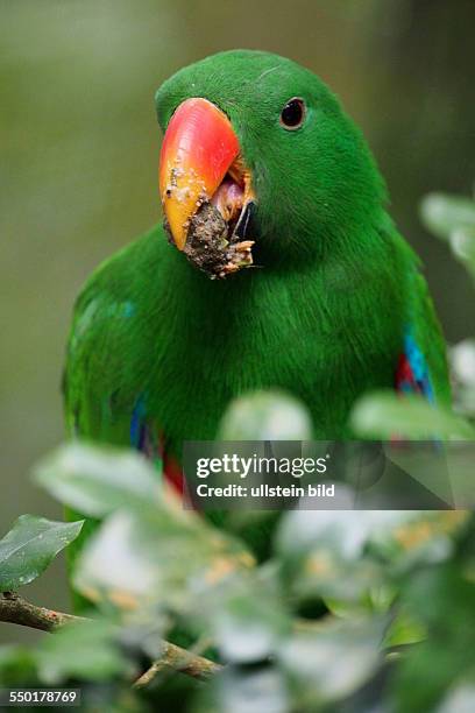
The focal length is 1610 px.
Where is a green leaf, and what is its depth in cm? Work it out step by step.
Location: (156, 559)
Edge pixels: (77, 566), (247, 552)
Size in pixels = √((247 − 77)² + (566 − 552)²) = 171 px
Real size ≈ 4.8 cm
Depth = focal length × real size ÷ size in pixels = 1610 × 4.8 ÷ 171 = 45.2 cm
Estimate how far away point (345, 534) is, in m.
0.46
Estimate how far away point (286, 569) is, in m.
0.45
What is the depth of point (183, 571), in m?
0.45
